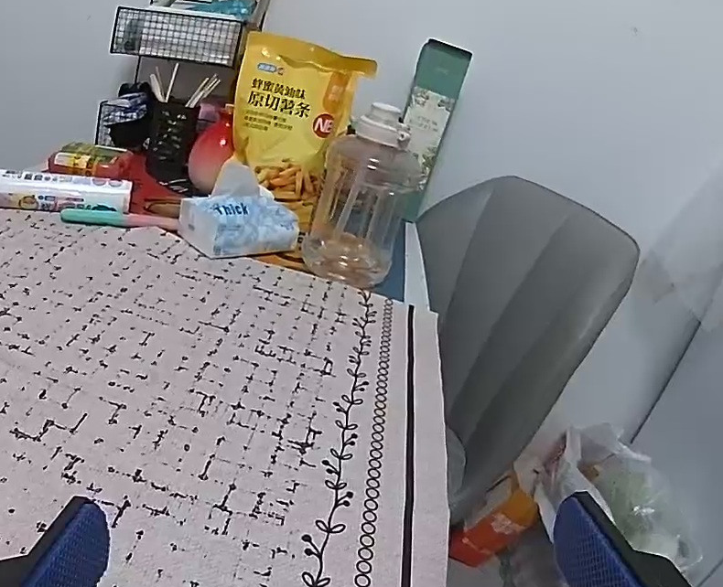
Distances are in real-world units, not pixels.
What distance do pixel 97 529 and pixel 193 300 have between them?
0.486m

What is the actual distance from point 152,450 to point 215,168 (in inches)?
23.17

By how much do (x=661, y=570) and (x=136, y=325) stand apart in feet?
1.615

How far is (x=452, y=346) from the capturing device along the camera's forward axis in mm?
1065

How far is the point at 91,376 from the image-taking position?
41.2cm

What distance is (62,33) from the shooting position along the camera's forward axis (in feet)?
3.445

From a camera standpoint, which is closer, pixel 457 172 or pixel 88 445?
pixel 88 445

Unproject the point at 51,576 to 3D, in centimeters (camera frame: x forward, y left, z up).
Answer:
(7.9, 5.4, -4.9)

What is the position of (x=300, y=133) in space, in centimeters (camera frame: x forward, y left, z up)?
(82.5, 8.9, 24.2)

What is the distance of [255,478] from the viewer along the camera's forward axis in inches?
14.70

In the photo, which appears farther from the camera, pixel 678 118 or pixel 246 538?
pixel 678 118

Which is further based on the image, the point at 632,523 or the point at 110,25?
the point at 110,25

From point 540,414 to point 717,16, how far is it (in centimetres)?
94.5

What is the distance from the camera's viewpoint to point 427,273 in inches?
42.72

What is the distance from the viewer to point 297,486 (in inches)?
14.88

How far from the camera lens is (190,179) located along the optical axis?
92.0cm

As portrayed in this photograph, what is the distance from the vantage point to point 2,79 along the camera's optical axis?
1092mm

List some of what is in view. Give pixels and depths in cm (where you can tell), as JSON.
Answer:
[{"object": "white roll", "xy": [59, 190], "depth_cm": 65.2}, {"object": "clear jug", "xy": [361, 197]}, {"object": "yellow snack bag", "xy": [297, 120], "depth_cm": 82.0}, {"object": "tissue pack", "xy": [240, 222], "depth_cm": 67.5}, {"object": "tablecloth", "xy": [73, 389], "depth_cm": 39.1}]
